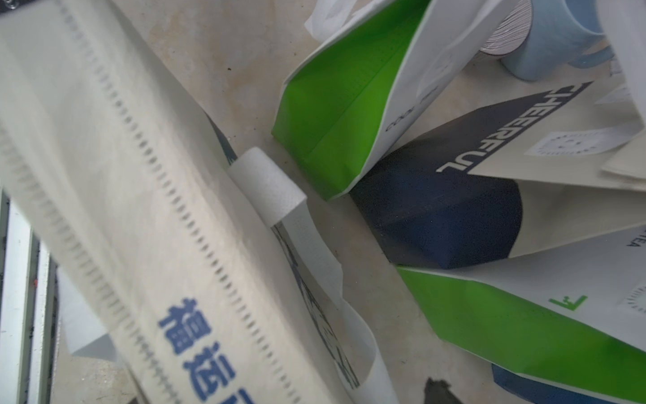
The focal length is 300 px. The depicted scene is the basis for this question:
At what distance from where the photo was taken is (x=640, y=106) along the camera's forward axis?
0.13m

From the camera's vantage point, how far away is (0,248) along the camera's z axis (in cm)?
27.2

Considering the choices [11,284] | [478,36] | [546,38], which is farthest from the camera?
[546,38]

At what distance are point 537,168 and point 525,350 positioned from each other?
0.553 feet

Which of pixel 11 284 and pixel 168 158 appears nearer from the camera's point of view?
pixel 168 158

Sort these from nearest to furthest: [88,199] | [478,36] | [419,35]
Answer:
[88,199] < [419,35] < [478,36]

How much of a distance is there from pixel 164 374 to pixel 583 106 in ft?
0.79

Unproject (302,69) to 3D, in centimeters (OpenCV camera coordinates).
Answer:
(-1.4, -7.5, 18.8)

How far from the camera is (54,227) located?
0.06m

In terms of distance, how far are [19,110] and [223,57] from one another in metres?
0.32

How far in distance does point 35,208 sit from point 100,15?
0.138 ft

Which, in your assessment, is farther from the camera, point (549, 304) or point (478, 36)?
point (549, 304)

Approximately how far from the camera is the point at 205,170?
0.07 metres

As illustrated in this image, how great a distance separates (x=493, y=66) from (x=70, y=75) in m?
0.48

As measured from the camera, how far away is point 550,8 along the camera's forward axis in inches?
14.05

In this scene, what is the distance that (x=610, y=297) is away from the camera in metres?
0.19

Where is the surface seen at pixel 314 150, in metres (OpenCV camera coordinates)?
(-0.009, -0.042, 0.271)

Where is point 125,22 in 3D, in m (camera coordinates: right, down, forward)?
(-0.048, -0.040, 0.071)

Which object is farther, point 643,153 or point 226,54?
point 226,54

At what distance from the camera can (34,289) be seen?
280mm

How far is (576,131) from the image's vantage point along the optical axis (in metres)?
0.17

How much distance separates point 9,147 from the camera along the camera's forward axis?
56 millimetres

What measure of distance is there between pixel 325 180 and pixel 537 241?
0.561 feet
